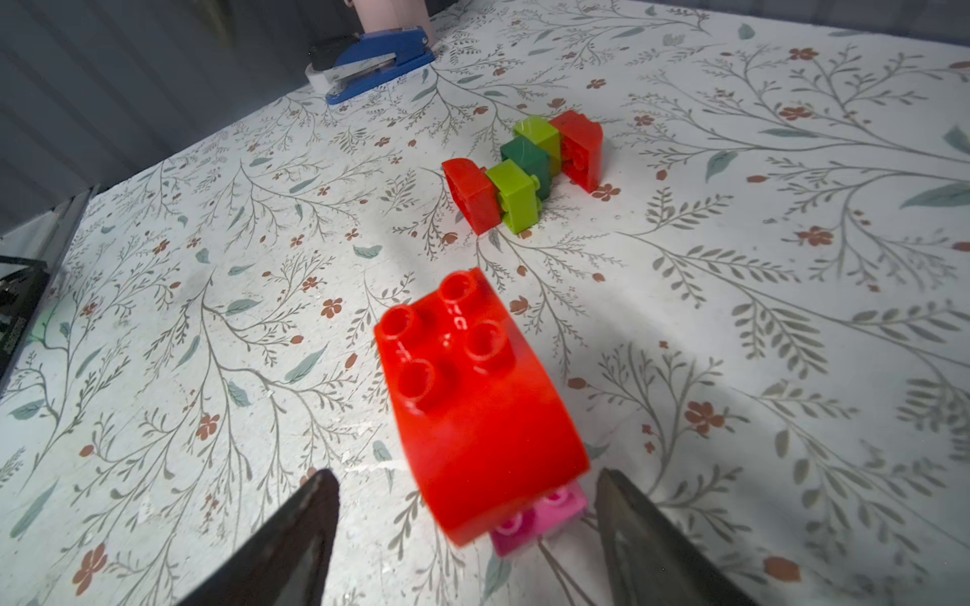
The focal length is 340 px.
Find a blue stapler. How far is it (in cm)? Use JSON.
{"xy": [385, 53], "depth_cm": 43.5}
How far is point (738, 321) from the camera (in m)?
0.161
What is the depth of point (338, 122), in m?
0.417
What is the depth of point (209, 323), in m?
0.260
